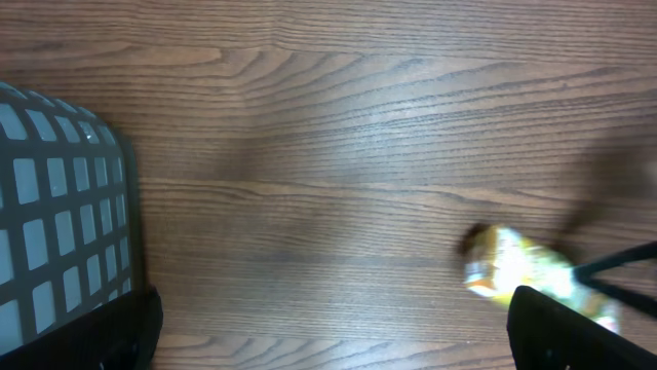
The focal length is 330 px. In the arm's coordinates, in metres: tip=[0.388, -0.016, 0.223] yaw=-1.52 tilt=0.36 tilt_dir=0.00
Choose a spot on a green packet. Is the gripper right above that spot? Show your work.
Green packet: pixel (509, 262)
Spot straight below the gripper: (324, 197)
Error right in the picture ≈ 0.172 m
Error up in the picture ≈ -0.056 m
Picture right, in the arm's axes = (cos(yaw), sin(yaw)) = (cos(-1.52), sin(-1.52)) = (0.051, -0.999)
Picture up, in the arm's axes = (-sin(yaw), cos(yaw)) = (0.999, 0.051)
Move = error right · picture right + error up · picture up = 0.172 · (0.051, -0.999) + (-0.056) · (0.999, 0.051) = (-0.047, -0.175) m
New position = tip + move = (0.388, -0.016) + (-0.047, -0.175) = (0.341, -0.191) m
Length of the move = √((-0.047)² + (-0.175)²) = 0.181 m
Lined up (within 0.02 m)? 0.181 ≥ 0.02, so no
